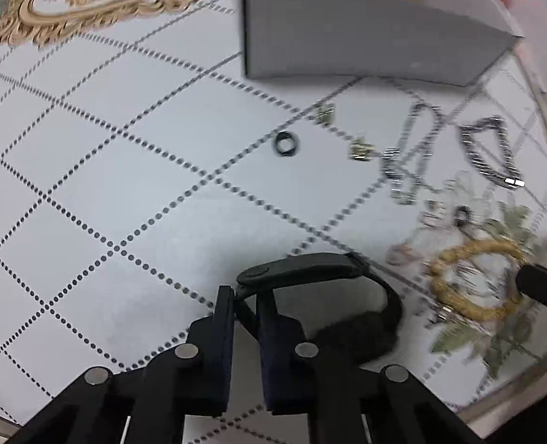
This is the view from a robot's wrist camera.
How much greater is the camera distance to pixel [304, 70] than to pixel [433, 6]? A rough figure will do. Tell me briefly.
Roughly 0.06 m.
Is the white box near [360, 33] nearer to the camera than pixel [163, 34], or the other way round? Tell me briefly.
The white box near [360, 33], it seems.
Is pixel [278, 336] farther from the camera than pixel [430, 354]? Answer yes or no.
No
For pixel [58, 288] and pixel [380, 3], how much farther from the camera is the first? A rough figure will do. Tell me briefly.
Approximately 0.02 m.
